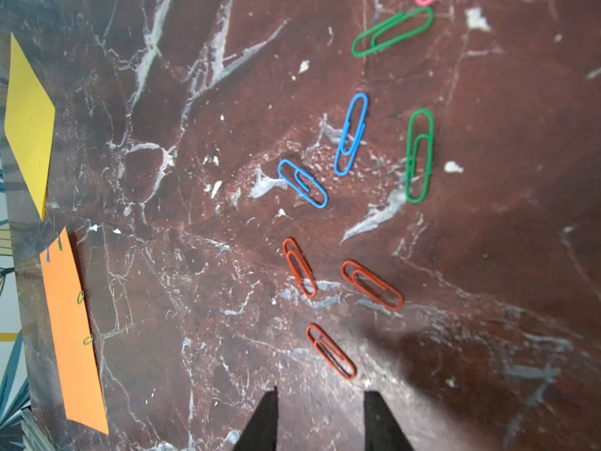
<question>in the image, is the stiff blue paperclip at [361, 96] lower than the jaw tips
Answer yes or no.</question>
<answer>no</answer>
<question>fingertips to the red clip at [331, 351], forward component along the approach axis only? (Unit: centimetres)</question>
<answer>3.0 cm</answer>
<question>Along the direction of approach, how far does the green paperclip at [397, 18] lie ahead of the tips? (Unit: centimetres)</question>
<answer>5.7 cm</answer>
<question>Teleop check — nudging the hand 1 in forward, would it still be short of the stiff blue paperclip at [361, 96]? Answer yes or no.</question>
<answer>yes</answer>
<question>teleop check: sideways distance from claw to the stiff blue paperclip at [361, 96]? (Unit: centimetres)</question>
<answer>right by 1.5 cm</answer>
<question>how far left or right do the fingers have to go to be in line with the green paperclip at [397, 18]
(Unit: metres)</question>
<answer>right by 0.026 m</answer>
